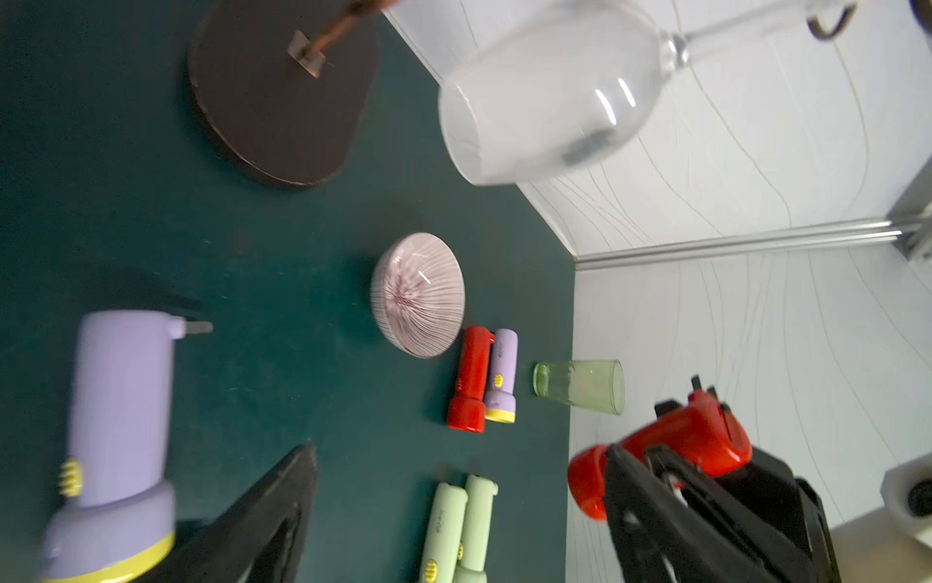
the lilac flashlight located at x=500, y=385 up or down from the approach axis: down
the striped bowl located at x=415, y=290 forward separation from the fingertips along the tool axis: 25.1cm
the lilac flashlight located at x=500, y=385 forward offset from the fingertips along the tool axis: 28.2cm
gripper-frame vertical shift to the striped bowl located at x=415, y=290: down: 8.0cm
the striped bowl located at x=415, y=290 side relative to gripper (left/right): left
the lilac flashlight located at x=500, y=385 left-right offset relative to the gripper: right: 5.5cm
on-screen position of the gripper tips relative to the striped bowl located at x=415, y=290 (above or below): below
